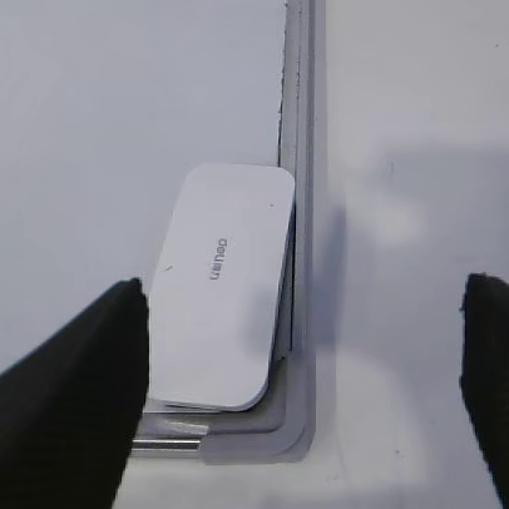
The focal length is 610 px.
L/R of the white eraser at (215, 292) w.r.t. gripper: left
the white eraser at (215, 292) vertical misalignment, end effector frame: down by 3.7 inches
